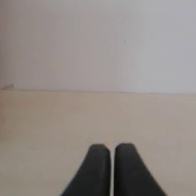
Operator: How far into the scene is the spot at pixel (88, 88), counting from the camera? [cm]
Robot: 71.0 centimetres
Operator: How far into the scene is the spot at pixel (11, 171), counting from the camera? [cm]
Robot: 52.9 centimetres
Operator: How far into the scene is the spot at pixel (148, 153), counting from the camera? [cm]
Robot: 55.2 centimetres
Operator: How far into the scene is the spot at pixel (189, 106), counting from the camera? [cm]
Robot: 66.2 centimetres
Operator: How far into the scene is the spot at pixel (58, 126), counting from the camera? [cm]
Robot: 62.1 centimetres
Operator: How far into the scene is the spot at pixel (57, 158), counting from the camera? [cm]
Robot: 55.0 centimetres
